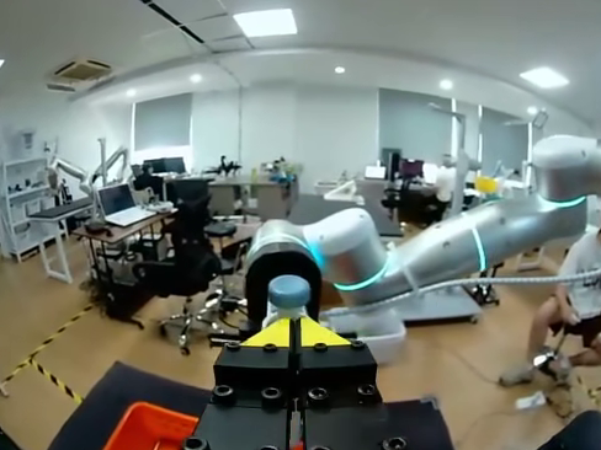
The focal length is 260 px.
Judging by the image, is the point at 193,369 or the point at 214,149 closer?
the point at 193,369

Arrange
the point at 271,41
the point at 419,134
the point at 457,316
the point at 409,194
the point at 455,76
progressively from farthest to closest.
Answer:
1. the point at 419,134
2. the point at 409,194
3. the point at 455,76
4. the point at 271,41
5. the point at 457,316

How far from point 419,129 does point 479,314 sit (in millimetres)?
4021

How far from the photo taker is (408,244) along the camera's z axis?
0.400 metres

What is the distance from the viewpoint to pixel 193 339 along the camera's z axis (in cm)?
153.9

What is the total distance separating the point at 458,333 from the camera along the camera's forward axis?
1571 mm

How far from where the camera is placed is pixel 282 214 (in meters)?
3.598

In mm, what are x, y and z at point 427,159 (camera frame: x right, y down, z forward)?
(2555, -1306, 4679)

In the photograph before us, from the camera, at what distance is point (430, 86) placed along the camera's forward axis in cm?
371.7

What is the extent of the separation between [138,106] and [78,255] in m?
3.883

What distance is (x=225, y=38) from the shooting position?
2.470 meters

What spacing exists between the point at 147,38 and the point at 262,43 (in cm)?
146.9

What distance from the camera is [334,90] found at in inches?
173.17

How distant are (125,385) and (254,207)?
3.379 metres

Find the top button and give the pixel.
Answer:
(288, 290)

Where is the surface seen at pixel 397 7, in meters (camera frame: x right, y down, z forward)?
(0.903, -1.978, 1.645)

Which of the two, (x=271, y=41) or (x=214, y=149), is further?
(x=214, y=149)

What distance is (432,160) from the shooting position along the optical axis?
4675mm
